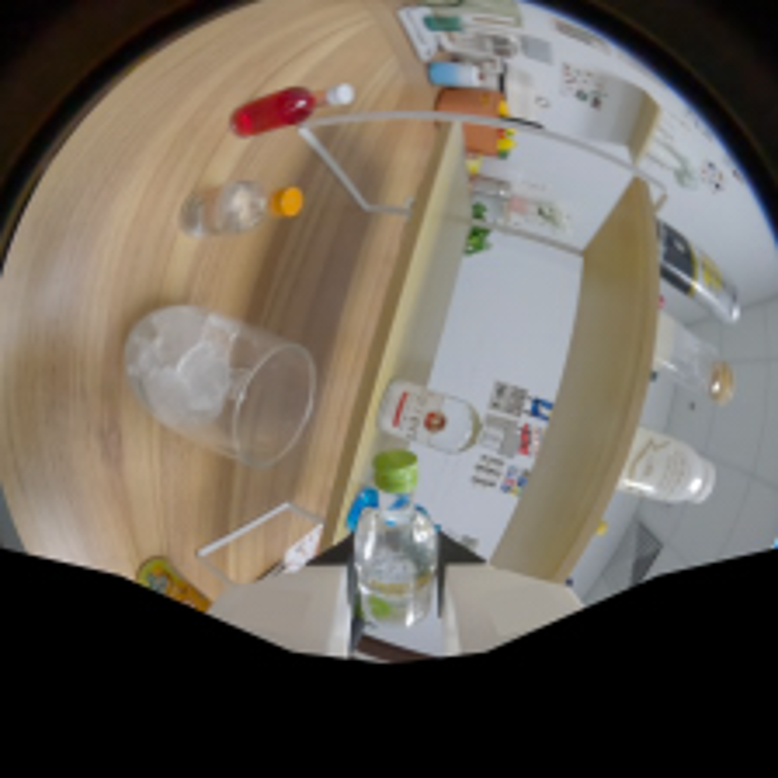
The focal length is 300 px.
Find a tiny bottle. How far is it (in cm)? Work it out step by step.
Position in the image: (418, 415)
Opposite edges: (385, 403), (477, 434)
Size in the image = √((477 − 385)² + (434 − 403)²) = 97 px
True size ≈ 6.4 cm
Distance = focal length × true size / size in the image = 300 × 6.4 / 97 = 19.8 cm
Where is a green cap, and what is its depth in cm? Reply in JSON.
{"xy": [394, 470], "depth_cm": 10.1}
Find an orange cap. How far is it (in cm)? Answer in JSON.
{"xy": [286, 199], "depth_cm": 13.7}
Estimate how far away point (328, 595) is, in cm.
7.7
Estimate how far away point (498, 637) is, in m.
0.051
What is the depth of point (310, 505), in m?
0.541
